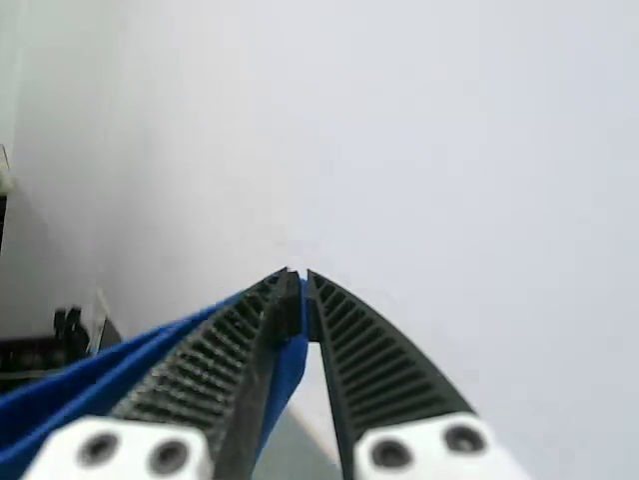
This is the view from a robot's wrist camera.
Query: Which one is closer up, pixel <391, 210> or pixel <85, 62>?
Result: Pixel <391, 210>
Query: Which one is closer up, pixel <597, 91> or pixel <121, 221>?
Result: Pixel <597, 91>
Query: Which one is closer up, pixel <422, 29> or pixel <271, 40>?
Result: Pixel <422, 29>
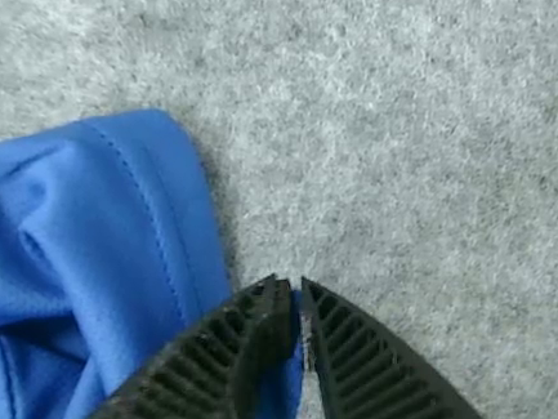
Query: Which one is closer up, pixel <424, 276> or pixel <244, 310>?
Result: Pixel <244, 310>
